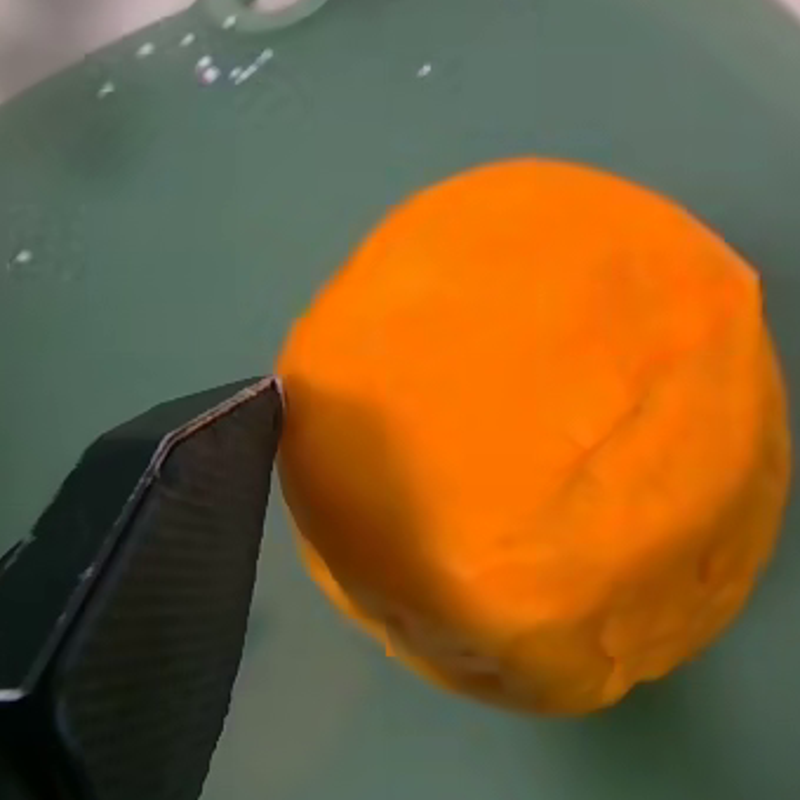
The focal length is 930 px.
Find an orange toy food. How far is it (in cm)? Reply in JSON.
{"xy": [532, 445], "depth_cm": 9.9}
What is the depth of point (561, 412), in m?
0.101
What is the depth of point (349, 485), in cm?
10.1
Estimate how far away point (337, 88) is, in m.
0.218
